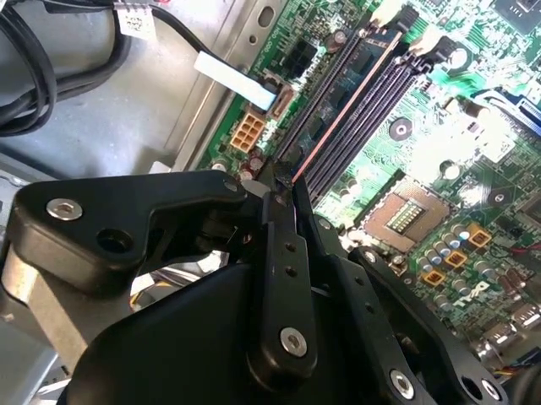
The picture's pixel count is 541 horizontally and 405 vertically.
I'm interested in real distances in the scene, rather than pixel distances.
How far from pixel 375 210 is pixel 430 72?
0.259 feet

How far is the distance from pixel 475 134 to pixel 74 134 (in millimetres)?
221

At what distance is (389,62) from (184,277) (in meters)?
0.177

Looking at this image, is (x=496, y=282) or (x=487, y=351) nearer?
(x=496, y=282)

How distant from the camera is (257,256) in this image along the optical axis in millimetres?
93

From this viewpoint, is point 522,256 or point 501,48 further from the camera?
point 522,256

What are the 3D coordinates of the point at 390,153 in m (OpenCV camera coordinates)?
(0.065, -0.026, 0.178)

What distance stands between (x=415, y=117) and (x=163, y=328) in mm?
157

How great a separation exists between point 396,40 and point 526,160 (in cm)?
10.5

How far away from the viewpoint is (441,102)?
0.165 meters

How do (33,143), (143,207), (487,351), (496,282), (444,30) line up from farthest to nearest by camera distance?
(487,351) → (496,282) → (33,143) → (444,30) → (143,207)

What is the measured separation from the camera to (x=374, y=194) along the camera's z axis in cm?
19.0

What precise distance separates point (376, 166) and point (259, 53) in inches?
3.34

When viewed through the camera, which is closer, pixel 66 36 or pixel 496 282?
pixel 66 36

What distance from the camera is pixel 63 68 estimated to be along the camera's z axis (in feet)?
0.563

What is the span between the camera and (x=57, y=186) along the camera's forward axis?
0.074 m

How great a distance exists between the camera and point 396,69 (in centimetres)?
15.2

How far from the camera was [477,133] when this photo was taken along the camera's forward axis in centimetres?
17.2

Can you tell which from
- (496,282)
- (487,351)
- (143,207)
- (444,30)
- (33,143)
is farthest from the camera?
(487,351)

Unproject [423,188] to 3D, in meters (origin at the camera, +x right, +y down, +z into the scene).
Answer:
(0.086, -0.007, 0.186)

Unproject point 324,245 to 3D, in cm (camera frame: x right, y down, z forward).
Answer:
(1.8, 1.5, 11.3)

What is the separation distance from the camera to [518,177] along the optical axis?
0.184 meters

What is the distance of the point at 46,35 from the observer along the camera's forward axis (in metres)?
0.165
